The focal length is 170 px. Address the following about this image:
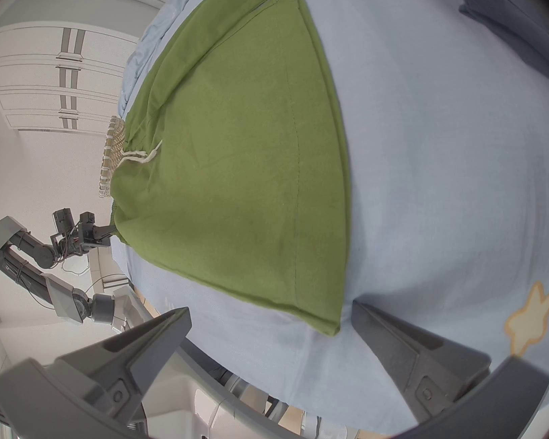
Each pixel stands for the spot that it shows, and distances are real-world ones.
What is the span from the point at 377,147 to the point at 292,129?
0.149 ft

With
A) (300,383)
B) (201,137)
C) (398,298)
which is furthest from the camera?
(201,137)

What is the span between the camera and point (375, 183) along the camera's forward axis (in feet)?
0.227

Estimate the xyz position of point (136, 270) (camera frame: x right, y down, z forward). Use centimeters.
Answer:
(-33.7, 12.5, 34.3)

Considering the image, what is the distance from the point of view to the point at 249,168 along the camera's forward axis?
10.8cm

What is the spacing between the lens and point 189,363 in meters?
0.170

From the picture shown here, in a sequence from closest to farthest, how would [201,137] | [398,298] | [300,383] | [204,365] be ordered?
[398,298]
[300,383]
[201,137]
[204,365]

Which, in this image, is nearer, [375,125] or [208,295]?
[375,125]

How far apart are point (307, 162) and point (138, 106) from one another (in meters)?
0.358

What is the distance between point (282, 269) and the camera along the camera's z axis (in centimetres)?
8.9

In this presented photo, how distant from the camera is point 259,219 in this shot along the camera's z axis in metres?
0.105

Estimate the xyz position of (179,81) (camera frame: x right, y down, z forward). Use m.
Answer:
(-0.122, -0.182, 0.173)

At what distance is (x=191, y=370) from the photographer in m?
0.158

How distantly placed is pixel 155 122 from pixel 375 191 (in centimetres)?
30.6

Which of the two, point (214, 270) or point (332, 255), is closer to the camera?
point (332, 255)

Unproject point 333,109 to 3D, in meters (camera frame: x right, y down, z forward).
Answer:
(0.030, -0.055, 0.078)

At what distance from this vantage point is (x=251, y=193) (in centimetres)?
10.9

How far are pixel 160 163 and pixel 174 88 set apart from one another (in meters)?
0.108

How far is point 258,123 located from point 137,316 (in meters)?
0.441

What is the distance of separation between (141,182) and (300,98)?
275 mm

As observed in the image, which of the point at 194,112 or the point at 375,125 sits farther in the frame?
the point at 194,112

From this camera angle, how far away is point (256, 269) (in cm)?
9.6

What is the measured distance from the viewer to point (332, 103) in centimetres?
7.7
